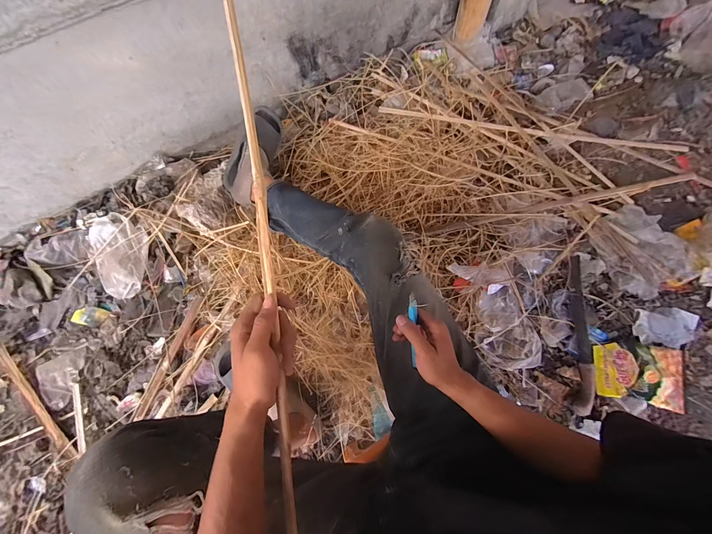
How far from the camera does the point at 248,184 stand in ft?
2.73

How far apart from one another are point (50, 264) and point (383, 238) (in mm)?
1009

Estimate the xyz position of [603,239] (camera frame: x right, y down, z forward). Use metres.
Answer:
(0.684, -0.076, 0.845)

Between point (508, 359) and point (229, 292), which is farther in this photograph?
point (229, 292)

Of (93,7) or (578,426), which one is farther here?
(578,426)

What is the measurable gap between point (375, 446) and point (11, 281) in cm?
113.1

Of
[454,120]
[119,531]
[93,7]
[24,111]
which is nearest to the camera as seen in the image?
[119,531]

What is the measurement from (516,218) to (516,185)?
0.10 m

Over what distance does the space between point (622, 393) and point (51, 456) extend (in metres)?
1.41

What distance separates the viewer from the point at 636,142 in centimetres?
89.9

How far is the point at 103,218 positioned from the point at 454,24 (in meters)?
1.31

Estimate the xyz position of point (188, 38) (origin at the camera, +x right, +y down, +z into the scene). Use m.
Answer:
(-0.402, -0.548, 0.733)

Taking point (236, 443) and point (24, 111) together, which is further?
point (24, 111)

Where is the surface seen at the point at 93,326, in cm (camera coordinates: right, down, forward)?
(-74.6, 16.9, 86.9)

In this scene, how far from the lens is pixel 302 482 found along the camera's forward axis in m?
0.45

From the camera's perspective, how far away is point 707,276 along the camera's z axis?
78.3cm

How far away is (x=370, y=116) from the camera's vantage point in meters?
1.03

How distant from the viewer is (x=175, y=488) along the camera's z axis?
0.33m

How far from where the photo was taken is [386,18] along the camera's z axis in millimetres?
951

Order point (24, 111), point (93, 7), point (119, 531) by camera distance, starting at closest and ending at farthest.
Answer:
point (119, 531) < point (93, 7) < point (24, 111)

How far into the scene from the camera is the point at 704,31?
3.175 ft

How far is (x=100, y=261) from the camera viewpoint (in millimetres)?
895

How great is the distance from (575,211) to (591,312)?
288 mm
